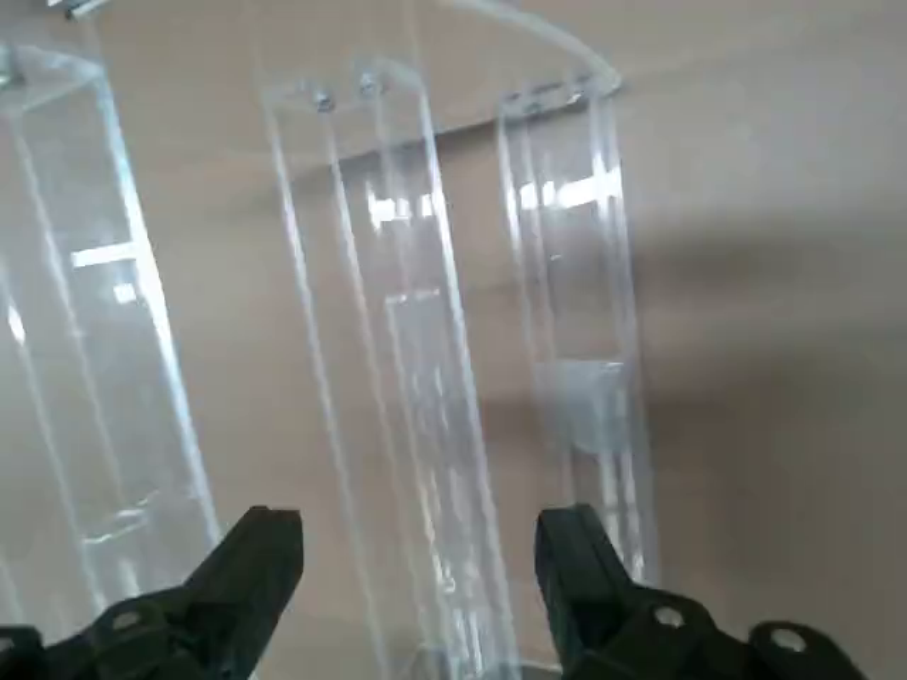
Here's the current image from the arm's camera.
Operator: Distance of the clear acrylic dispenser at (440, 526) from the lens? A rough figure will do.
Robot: The depth is 33 cm.
